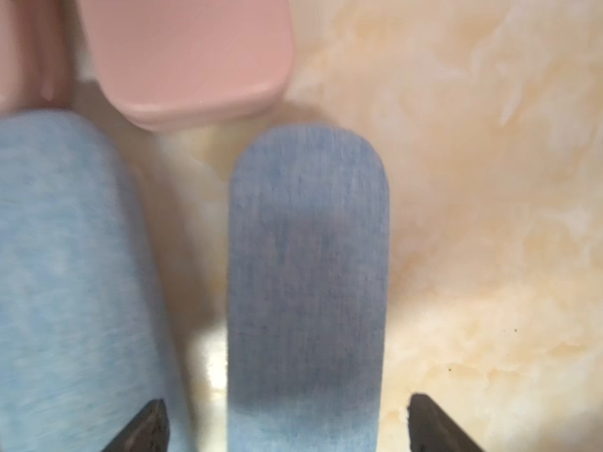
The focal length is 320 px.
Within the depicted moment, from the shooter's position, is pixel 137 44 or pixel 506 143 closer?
pixel 137 44

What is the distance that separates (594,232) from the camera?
17.4 cm

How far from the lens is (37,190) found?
0.327 feet

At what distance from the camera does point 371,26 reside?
15.1 centimetres

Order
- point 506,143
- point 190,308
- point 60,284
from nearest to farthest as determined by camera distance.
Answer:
point 60,284, point 190,308, point 506,143

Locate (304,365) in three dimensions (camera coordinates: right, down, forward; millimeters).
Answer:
(1, 45, 108)

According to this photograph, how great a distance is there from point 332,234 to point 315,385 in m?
0.049

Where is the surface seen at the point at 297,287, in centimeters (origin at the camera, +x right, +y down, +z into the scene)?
(-0.1, 1.9, 10.7)

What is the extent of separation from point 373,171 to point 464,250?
79 millimetres

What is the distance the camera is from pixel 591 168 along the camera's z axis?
17.2 cm

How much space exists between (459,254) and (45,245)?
17.2 centimetres

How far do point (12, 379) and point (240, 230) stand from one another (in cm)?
8.6

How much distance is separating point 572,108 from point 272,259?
0.168 meters

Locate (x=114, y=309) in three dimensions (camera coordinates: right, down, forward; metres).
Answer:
(-0.062, 0.026, 0.102)

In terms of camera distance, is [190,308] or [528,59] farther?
[528,59]

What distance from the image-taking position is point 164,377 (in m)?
0.109

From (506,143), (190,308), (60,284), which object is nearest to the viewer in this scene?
(60,284)

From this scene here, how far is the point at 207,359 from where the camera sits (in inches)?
5.67

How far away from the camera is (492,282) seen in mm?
166

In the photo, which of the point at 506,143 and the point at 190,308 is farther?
the point at 506,143

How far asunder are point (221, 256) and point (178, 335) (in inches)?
1.53

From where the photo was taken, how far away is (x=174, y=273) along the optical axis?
0.461ft

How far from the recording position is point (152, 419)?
0.082m
